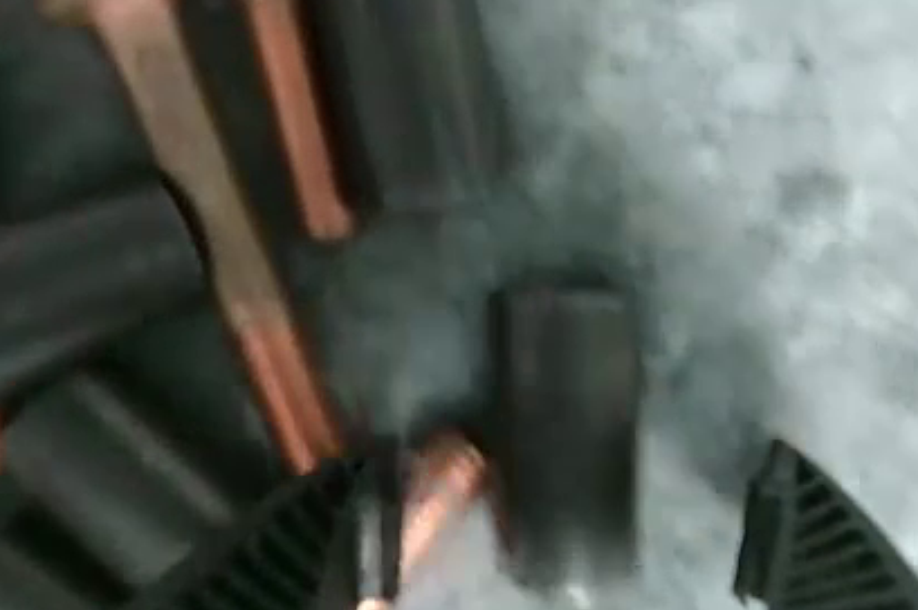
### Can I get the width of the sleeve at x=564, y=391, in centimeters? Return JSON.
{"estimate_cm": 1.9}

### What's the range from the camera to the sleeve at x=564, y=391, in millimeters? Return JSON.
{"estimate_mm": 114}

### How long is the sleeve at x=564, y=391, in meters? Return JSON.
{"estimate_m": 0.036}

